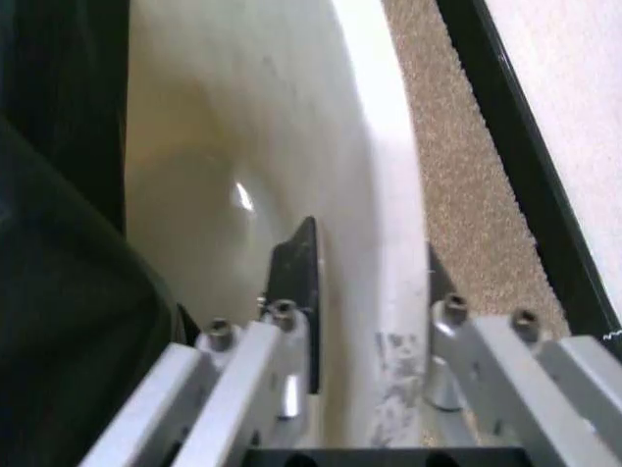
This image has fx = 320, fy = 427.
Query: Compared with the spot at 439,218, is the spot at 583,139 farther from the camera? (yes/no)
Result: No
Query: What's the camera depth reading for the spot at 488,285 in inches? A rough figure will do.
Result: 14 inches
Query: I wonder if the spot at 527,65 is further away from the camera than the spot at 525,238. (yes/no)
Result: No
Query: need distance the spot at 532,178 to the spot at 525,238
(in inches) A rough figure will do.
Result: 2 inches
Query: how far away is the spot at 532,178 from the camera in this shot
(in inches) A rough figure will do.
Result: 14 inches
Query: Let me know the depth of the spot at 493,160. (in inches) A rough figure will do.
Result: 15 inches
